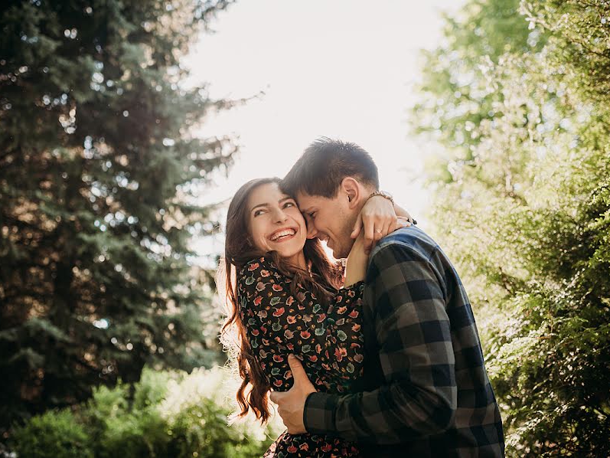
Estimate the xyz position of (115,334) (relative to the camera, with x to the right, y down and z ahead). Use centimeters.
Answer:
(-348, 193, 816)

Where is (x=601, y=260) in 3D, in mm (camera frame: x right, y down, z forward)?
(1568, 168, 2429)

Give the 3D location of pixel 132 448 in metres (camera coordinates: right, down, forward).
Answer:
(-2.15, 2.73, 5.54)

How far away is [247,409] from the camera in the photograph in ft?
8.45

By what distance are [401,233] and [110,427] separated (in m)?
5.64

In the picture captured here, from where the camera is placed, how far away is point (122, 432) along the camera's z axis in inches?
224

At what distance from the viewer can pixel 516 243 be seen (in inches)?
120

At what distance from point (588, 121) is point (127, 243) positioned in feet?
23.7

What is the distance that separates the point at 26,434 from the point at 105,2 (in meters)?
7.58

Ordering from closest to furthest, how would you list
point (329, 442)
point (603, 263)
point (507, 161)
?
1. point (329, 442)
2. point (603, 263)
3. point (507, 161)

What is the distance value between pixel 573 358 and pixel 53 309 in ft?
27.2

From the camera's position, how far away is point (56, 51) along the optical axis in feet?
29.3

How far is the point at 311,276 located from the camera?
2.35m

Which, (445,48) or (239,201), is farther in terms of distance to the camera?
(445,48)

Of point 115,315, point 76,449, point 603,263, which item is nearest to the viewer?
point 603,263

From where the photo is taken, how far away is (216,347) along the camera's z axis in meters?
11.3

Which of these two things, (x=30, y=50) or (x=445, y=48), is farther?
(x=445, y=48)

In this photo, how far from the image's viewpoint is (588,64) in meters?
3.00

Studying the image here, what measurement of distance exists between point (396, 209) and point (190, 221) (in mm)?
7668

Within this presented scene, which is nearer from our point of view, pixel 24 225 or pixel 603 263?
pixel 603 263

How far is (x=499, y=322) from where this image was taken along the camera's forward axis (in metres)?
3.03

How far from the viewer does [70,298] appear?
8.94 m

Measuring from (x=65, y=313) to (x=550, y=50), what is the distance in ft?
27.4
